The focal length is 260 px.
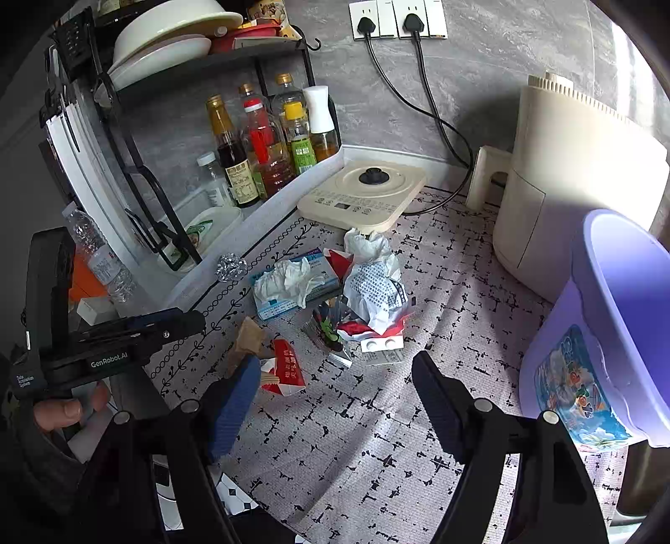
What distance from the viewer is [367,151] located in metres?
0.502

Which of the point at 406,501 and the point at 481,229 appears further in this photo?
the point at 481,229

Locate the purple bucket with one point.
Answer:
[620, 318]

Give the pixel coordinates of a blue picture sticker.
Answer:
(578,389)

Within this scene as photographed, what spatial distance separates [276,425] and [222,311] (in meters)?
0.176

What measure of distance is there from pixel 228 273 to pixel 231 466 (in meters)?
0.251

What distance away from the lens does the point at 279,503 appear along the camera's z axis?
166 mm

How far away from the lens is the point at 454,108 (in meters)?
0.335

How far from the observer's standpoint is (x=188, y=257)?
14.53 inches

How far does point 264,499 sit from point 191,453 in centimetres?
18.9

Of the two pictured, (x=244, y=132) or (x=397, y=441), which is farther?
(x=244, y=132)

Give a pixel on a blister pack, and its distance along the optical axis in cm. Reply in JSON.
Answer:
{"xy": [383, 344], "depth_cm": 24.0}

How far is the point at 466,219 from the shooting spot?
0.378 metres

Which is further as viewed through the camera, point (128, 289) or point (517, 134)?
point (128, 289)

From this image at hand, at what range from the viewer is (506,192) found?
10.08 inches

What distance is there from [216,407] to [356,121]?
56.5 centimetres

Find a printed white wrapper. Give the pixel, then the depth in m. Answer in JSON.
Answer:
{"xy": [377, 289], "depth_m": 0.212}

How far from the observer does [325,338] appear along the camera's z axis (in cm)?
25.2

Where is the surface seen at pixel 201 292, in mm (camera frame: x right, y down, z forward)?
(-203, 8, 356)

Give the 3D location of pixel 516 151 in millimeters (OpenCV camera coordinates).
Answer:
(207, -155, 209)

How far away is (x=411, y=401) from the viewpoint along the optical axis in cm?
21.8
